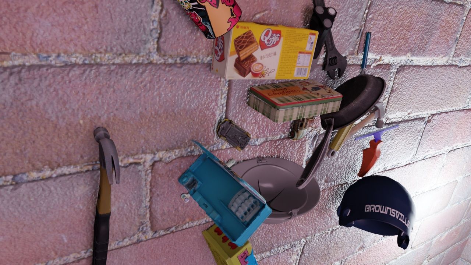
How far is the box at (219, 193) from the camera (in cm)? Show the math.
Edges: (192, 141), (271, 212)
Actual span across the line of sight ≈ 20.6 cm
Span in pixels = √((271 − 192)² + (212 − 141)²) = 106 px
Focal length ≈ 340 px
Depth = focal length × actual span ÷ span in pixels = 340 × 20.6 ÷ 106 = 66.1 cm
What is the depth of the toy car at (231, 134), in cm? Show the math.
Edges: (218, 124), (247, 144)
Actual span across the line of sight ≈ 8.2 cm
Span in pixels = √((247 − 218)² + (144 − 124)²) = 35 px
Depth = focal length × actual span ÷ span in pixels = 340 × 8.2 ÷ 35 = 79.7 cm
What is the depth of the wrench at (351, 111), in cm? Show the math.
Edges: (322, 124), (386, 86)
Actual span across the line of sight ≈ 21.6 cm
Span in pixels = √((386 − 322)² + (124 − 86)²) = 74 px
Depth = focal length × actual span ÷ span in pixels = 340 × 21.6 ÷ 74 = 99.2 cm
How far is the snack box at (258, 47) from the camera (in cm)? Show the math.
Edges: (213, 48), (312, 58)
Actual span across the line of sight ≈ 21.2 cm
Span in pixels = √((312 − 213)² + (58 − 48)²) = 100 px
Depth = focal length × actual span ÷ span in pixels = 340 × 21.2 ÷ 100 = 72.1 cm
